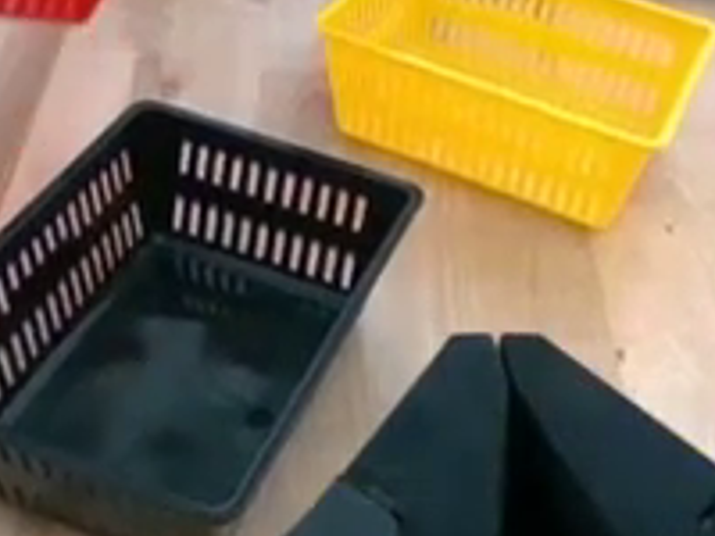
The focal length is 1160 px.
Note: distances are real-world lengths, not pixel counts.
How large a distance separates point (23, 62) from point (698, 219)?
0.305m

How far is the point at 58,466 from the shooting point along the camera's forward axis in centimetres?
30.3

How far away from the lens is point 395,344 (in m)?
0.412

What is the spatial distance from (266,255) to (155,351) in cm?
5.5

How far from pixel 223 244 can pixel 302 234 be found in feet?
0.107

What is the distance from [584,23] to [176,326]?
9.72 inches

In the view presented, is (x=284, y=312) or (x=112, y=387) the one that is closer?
(x=112, y=387)

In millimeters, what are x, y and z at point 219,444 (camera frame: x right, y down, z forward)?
(-43, 55, 370)

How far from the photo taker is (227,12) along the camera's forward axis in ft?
1.869

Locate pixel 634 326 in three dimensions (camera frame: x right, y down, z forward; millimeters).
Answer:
(104, 21, 432)

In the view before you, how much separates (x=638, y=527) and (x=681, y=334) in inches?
14.88

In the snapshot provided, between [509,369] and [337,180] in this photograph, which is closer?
[509,369]

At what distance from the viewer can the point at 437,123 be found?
18.46 inches

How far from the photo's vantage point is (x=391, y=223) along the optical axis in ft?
1.302

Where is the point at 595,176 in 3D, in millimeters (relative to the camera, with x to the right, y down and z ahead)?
(93, -36, 451)

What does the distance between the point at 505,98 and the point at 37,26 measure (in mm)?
236

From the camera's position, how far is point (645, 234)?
475 millimetres

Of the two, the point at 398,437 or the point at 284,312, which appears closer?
the point at 398,437

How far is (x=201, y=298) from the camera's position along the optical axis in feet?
1.372

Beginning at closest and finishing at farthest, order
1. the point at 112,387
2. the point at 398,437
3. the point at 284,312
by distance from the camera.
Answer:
1. the point at 398,437
2. the point at 112,387
3. the point at 284,312

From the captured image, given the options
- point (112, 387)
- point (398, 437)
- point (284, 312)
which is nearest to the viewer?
point (398, 437)

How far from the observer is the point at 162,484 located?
356 mm

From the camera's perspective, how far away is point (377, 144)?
0.497 metres
